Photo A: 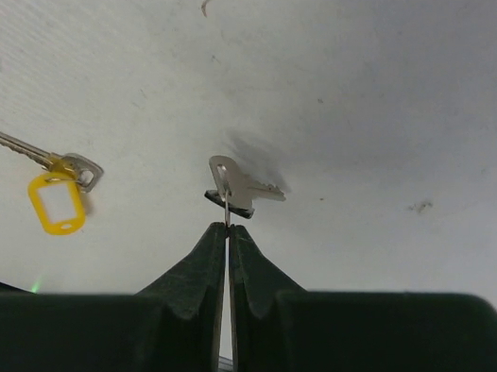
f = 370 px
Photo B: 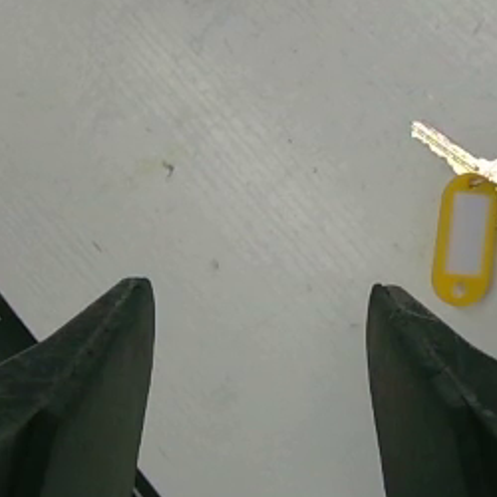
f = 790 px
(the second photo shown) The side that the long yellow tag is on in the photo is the right.
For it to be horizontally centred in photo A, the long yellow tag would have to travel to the right.
